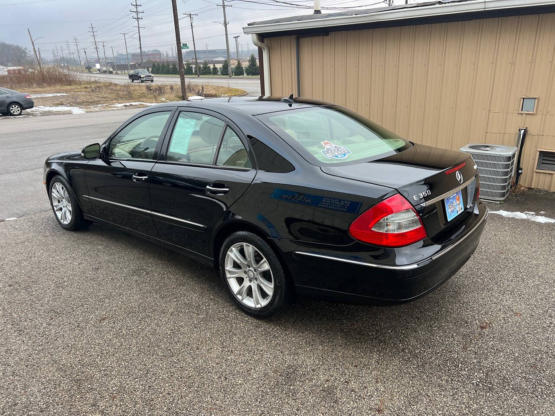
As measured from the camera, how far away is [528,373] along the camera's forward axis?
2381 mm

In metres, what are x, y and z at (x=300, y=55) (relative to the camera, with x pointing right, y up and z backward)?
(0.42, 2.82, -7.45)

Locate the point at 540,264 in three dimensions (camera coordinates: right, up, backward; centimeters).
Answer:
(242, -52, -371)

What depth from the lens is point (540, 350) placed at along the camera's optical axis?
258 cm

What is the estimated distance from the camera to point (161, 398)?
230 cm

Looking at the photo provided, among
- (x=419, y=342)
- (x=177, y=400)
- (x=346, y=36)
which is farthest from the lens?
(x=346, y=36)

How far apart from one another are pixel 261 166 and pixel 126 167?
164 centimetres

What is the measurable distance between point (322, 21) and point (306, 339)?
5567 millimetres

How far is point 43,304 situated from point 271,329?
192 cm

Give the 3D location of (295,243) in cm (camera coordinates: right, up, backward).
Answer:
(12, -23, -259)

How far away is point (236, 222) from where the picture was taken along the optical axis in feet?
9.51

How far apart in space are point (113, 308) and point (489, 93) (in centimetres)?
562

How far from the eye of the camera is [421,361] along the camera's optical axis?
2525 mm

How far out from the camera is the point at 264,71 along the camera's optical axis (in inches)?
314

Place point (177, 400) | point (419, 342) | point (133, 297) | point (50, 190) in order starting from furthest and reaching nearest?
point (50, 190), point (133, 297), point (419, 342), point (177, 400)

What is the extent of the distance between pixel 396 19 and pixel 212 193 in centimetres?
457

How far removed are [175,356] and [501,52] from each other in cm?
568

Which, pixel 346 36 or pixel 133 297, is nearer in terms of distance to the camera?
pixel 133 297

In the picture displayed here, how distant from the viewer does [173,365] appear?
2.55m

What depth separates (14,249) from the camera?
174 inches

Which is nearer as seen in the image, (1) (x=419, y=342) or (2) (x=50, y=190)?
(1) (x=419, y=342)

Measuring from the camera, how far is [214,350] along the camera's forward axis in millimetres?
2688

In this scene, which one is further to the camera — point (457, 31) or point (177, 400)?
point (457, 31)
